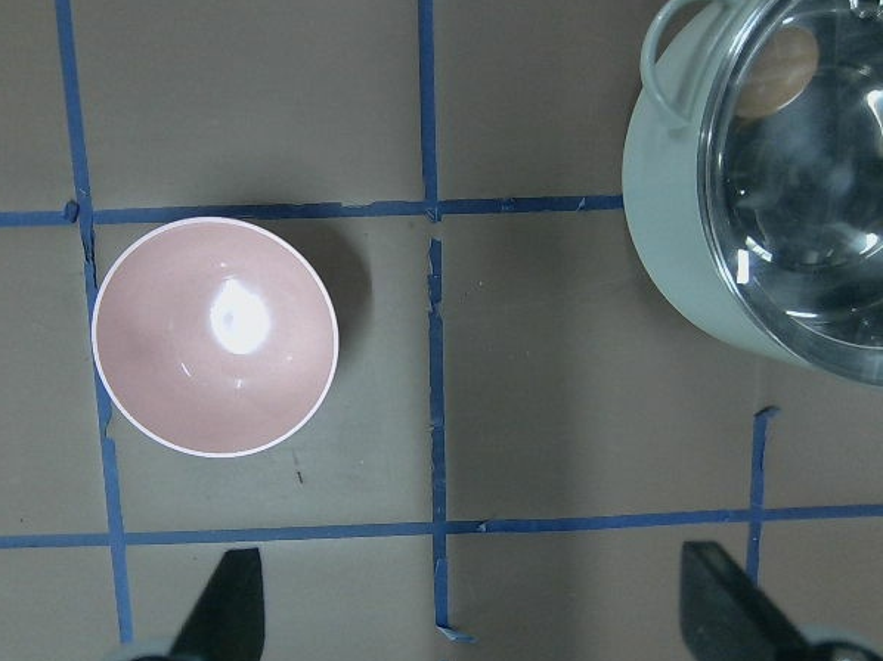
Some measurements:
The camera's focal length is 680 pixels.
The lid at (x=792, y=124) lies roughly 38.6 cm from the fingertips.
